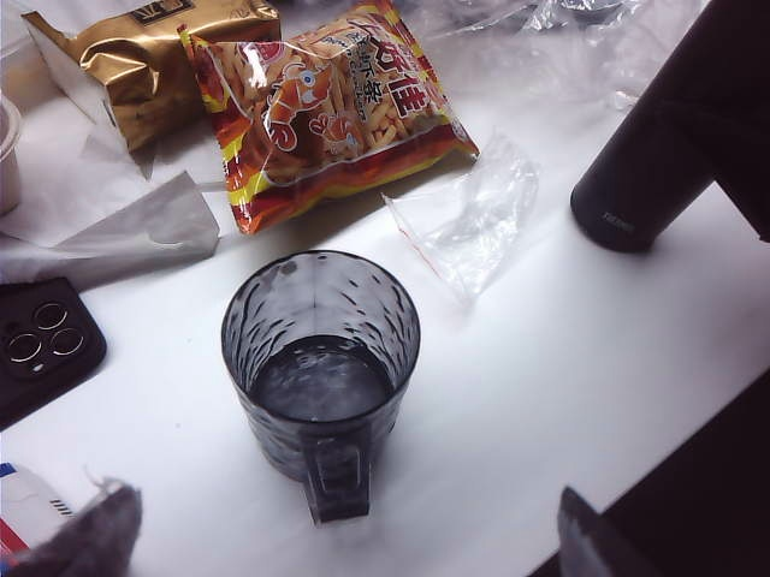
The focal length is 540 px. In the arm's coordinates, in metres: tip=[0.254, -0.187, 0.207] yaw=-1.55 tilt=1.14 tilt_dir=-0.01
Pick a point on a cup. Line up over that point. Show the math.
Cup: at (320, 349)
Spot straight below the gripper: below the image
Gap right in the image ≈ -0.022 m
Gap up in the image ≈ 0.122 m
Image right, in the arm's axes = (cos(yaw), sin(yaw)) = (cos(-1.55), sin(-1.55)) = (0.021, -1.000)
Image up, in the arm's axes = (-sin(yaw), cos(yaw)) = (1.000, 0.021)
Move = gap right × image right + gap up × image up = -0.022 × (0.021, -1.000) + 0.122 × (1.000, 0.021) = (0.122, 0.025) m
New position = tip + move = (0.254, -0.187) + (0.122, 0.025) = (0.376, -0.162) m
Length of the move = √(0.122² + 0.025²) = 0.125 m
Lined up before moving (within 0.02 m)? 0.125 ≥ 0.02, so no
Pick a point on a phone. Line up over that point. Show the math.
Phone: at (42, 344)
Spot straight below the gripper: below the image
Gap right in the image ≈ -0.165 m
Gap up in the image ≈ 0.117 m
Image right, in the arm's axes = (cos(yaw), sin(yaw)) = (cos(-1.55), sin(-1.55)) = (0.021, -1.000)
Image up, in the arm's axes = (-sin(yaw), cos(yaw)) = (1.000, 0.021)
Move = gap right × image right + gap up × image up = -0.165 × (0.021, -1.000) + 0.117 × (1.000, 0.021) = (0.114, 0.167) m
New position = tip + move = (0.254, -0.187) + (0.114, 0.167) = (0.368, -0.020) m
Length of the move = √(0.114² + 0.167²) = 0.202 m
Lined up before moving (within 0.02 m)? 0.202 ≥ 0.02, so no
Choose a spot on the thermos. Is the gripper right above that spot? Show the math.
Thermos: at (650, 168)
Spot straight below the gripper: below the image
Gap right in the image ≈ 0.160 m
Gap up in the image ≈ 0.219 m
Image right, in the arm's axes = (cos(yaw), sin(yaw)) = (cos(-1.55), sin(-1.55)) = (0.021, -1.000)
Image up, in the arm's axes = (-sin(yaw), cos(yaw)) = (1.000, 0.021)
Move = gap right × image right + gap up × image up = 0.160 × (0.021, -1.000) + 0.219 × (1.000, 0.021) = (0.222, -0.155) m
New position = tip + move = (0.254, -0.187) + (0.222, -0.155) = (0.476, -0.342) m
Length of the move = √(0.222² + (-0.155)²) = 0.271 m
Lined up (within 0.02 m)? 0.271 ≥ 0.02, so no
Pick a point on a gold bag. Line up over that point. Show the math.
Gold bag: at (144, 55)
Spot straight below the gripper: below the image
Gap right in the image ≈ -0.143 m
Gap up in the image ≈ 0.289 m
Image right, in the arm's axes = (cos(yaw), sin(yaw)) = (cos(-1.55), sin(-1.55)) = (0.021, -1.000)
Image up, in the arm's axes = (-sin(yaw), cos(yaw)) = (1.000, 0.021)
Move = gap right × image right + gap up × image up = -0.143 × (0.021, -1.000) + 0.289 × (1.000, 0.021) = (0.286, 0.149) m
New position = tip + move = (0.254, -0.187) + (0.286, 0.149) = (0.540, -0.038) m
Length of the move = √(0.286² + 0.149²) = 0.322 m
Lined up before moving (within 0.02 m)? 0.322 ≥ 0.02, so no
